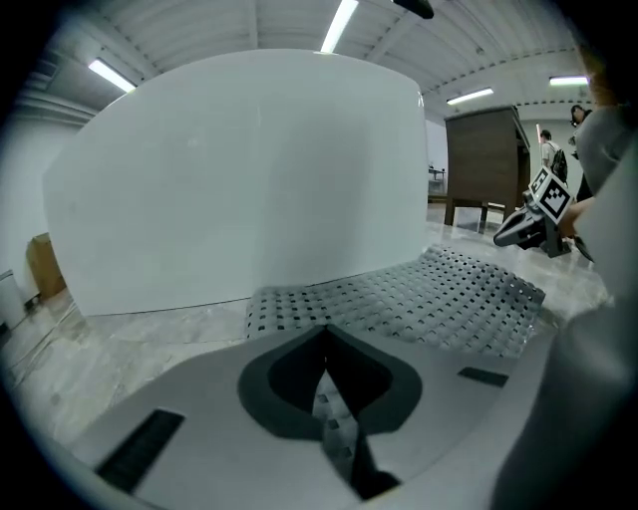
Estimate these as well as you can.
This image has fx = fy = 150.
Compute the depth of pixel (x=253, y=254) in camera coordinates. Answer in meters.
0.29
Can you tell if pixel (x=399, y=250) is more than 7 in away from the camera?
Yes
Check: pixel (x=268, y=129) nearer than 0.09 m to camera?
No
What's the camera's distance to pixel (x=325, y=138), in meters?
0.26
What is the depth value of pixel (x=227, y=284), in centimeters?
30
